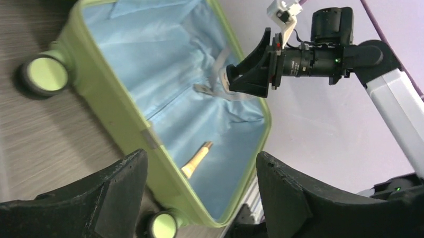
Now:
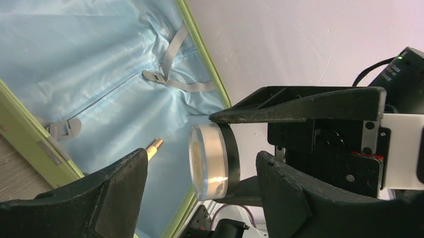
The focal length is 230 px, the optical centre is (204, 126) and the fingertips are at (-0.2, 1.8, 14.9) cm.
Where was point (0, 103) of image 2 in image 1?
[119, 103]
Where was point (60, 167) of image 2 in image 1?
[154, 151]
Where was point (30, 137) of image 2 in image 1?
[136, 127]
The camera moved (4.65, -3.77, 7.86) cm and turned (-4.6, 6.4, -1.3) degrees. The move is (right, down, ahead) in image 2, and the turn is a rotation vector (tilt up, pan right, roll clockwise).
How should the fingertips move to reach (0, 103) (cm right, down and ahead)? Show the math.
Same point in image 1: (119, 103)
Lens distortion: small
With the camera's turn undone = (119, 103) rotated by (4.6, -6.4, 1.3) degrees = (88, 80)
Parallax in x = 88 − 0 = 88 px
Pixels from centre = 88 − 204 = -116 px
Depth = (focal length × move right − pixels from centre × move ahead) ÷ parallax = (230 × 4.65 − (-116) × 7.86) ÷ 88 = (1069.5 − (-911.76)) ÷ 88 = 1981.26 ÷ 88 = 22.5 cm
Right of the camera ≈ -20.3 cm
Down from the camera ≈ -2.3 cm
From the fingertips = (right, down, depth) − fingertips = (-20.3, -2.3, 22.5) − (-0.2, 1.8, 14.9) = (-20.1, -4.1, 7.6) cm
Would the fingertips close on that exact spot? no
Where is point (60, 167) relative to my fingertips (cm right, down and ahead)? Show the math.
Same point in image 1: (154, 151)
Lens distortion: small
With the camera's turn undone = (154, 151) rotated by (4.6, -6.4, 1.3) degrees = (126, 131)
Parallax in x = 126 − 60 = 66 px
Pixels from centre = 126 − 204 = -78 px
Depth = (focal length × move right − pixels from centre × move ahead) ÷ parallax = (230 × 4.65 − (-78) × 7.86) ÷ 66 = (1069.5 − (-613.08)) ÷ 66 = 1682.58 ÷ 66 = 25.5 cm
Right of the camera ≈ -16.3 cm
Down from the camera ≈ 4.6 cm
From the fingertips = (right, down, depth) − fingertips = (-16.3, 4.6, 25.5) − (-0.2, 1.8, 14.9) = (-16.1, 2.8, 10.6) cm
Would the fingertips close on that exact spot? no
